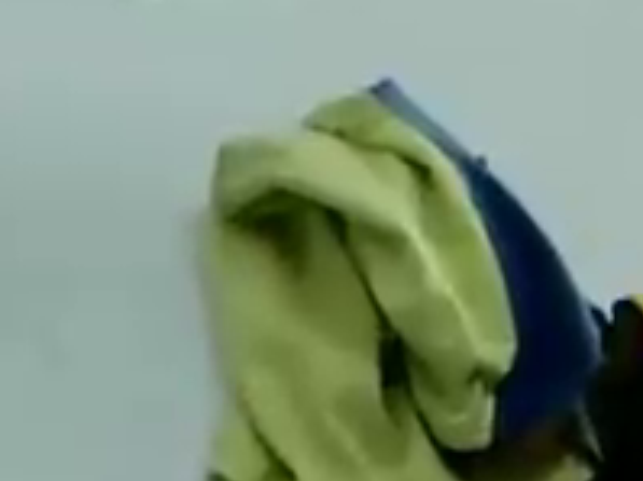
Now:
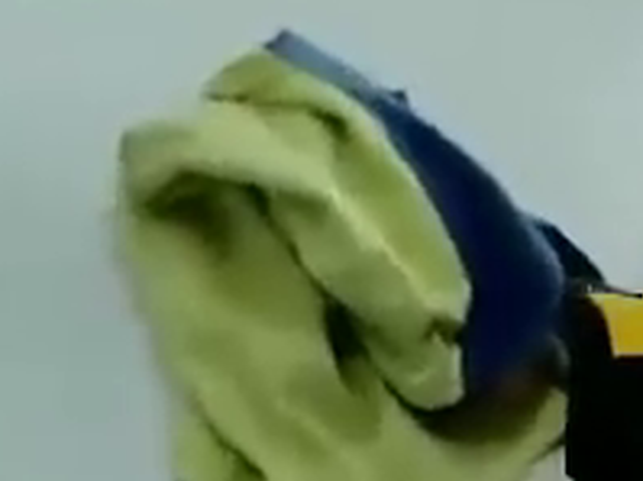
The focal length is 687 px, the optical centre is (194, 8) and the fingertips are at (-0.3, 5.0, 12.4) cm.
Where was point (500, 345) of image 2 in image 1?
[532, 402]
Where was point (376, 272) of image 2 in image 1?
[436, 313]
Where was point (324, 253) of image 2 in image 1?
[393, 286]
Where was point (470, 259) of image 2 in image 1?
[521, 320]
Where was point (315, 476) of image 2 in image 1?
out of view
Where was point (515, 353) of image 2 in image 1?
[545, 411]
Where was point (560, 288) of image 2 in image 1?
[596, 359]
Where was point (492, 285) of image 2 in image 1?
[536, 347]
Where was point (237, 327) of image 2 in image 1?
[301, 341]
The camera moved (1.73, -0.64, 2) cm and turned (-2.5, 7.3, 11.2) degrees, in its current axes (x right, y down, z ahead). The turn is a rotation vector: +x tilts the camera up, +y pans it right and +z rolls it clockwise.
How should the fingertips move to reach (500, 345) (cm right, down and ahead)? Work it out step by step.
In image 1: (532, 402)
Lens distortion: too large to triangulate
Estimated depth: about 20.6 cm
Right of the camera: about 10.9 cm
Down from the camera: about 12.1 cm
From the fingertips = (right, down, depth) - fingertips = (10.9, 12.1, 20.6) - (-0.3, 5.0, 12.4) = (11.2, 7.1, 8.2) cm
Between the fingers? no
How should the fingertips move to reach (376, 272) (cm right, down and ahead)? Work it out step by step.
In image 1: (436, 313)
Lens distortion: too large to triangulate
Estimated depth: about 21.6 cm
Right of the camera: about 6.2 cm
Down from the camera: about 9.0 cm
From the fingertips = (right, down, depth) - fingertips = (6.2, 9.0, 21.6) - (-0.3, 5.0, 12.4) = (6.5, 4.0, 9.2) cm
Between the fingers? no
